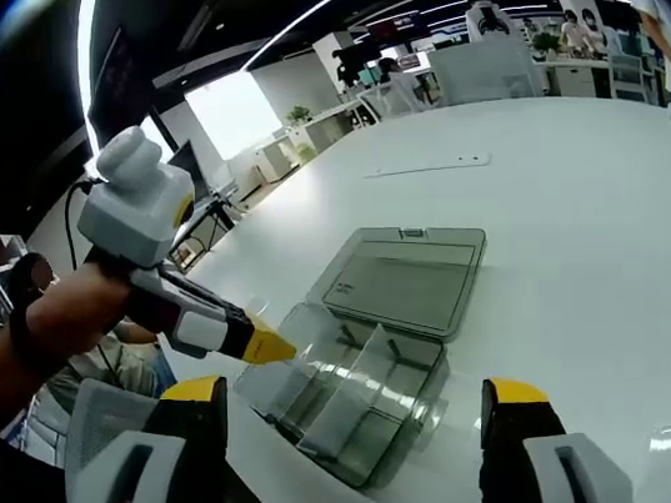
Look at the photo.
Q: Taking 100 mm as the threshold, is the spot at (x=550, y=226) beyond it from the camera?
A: Yes.
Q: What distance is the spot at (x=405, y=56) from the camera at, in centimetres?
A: That's 238.1 cm.
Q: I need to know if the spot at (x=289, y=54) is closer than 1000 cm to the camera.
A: Yes.
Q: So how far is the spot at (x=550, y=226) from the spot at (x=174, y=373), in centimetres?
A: 59.8 cm or so.
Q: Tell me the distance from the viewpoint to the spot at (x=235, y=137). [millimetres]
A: About 4387 mm from the camera.
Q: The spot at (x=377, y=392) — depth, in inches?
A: It's 7.8 in away.
